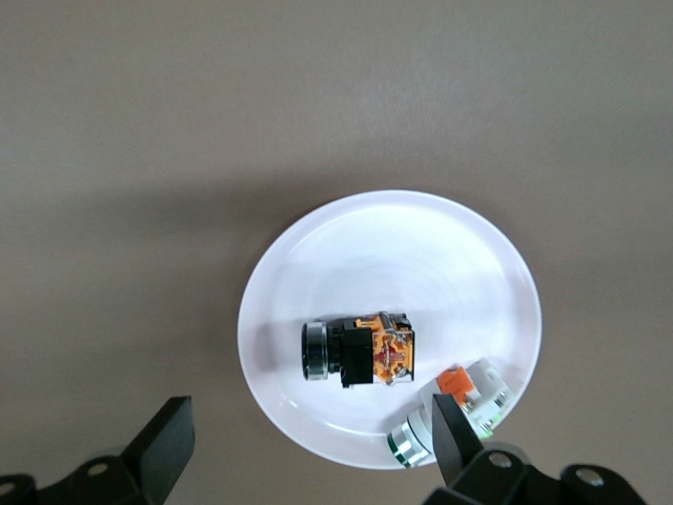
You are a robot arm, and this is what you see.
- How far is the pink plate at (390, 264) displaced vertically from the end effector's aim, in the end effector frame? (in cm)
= up 4.2
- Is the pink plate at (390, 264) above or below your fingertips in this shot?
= above
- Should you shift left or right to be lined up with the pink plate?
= right
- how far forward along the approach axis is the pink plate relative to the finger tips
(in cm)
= 9.6
